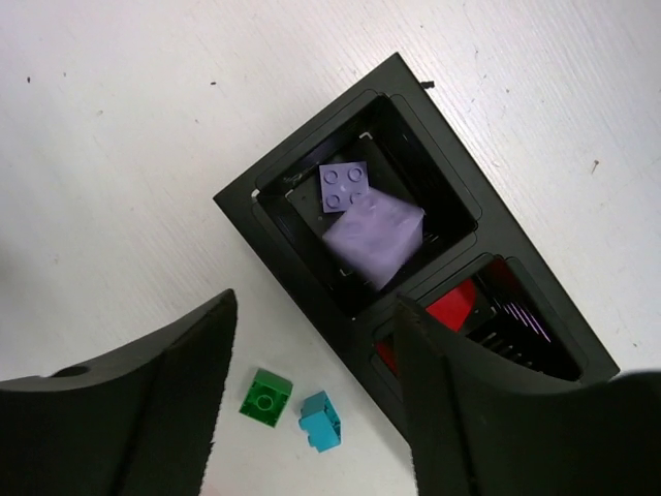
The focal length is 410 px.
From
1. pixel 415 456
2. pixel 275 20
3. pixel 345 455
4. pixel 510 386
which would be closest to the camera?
pixel 510 386

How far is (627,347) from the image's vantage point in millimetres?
329

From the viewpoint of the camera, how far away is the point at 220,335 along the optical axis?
0.423ft

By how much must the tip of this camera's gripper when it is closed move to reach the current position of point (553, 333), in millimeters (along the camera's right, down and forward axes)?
(115, 22, 47)

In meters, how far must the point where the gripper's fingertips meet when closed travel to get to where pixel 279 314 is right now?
0.186

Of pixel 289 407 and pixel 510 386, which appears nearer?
pixel 510 386

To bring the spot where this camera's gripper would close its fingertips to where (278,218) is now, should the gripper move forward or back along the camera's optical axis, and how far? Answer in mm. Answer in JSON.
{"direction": "forward", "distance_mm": 58}

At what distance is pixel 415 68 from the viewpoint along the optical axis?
0.300 metres

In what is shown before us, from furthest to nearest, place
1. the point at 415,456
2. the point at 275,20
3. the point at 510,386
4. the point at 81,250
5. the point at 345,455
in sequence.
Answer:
1. the point at 345,455
2. the point at 81,250
3. the point at 275,20
4. the point at 415,456
5. the point at 510,386

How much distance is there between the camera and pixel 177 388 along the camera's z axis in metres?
0.093

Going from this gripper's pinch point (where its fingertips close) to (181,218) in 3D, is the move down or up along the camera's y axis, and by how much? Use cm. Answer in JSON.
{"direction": "up", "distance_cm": 4.5}

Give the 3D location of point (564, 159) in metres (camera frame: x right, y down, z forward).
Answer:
(0.179, -0.072, 0.308)

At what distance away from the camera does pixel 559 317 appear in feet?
0.635

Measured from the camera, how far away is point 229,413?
0.342 meters

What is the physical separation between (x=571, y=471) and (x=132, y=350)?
8.4 centimetres

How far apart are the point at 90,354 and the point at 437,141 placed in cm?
32.4

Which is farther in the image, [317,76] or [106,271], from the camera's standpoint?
[106,271]

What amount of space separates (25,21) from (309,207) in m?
0.254

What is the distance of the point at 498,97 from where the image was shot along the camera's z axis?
30.2cm

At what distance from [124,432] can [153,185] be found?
0.916 ft

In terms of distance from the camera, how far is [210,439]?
12.1cm

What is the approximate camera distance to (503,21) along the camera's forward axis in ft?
0.965

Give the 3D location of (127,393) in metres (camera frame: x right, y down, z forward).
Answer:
(-0.036, 0.025, 0.071)

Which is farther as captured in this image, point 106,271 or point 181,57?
point 106,271

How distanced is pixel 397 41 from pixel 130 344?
28.8 centimetres

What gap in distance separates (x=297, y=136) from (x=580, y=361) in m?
0.174

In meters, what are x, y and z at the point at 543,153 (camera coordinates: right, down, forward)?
(0.163, -0.077, 0.307)
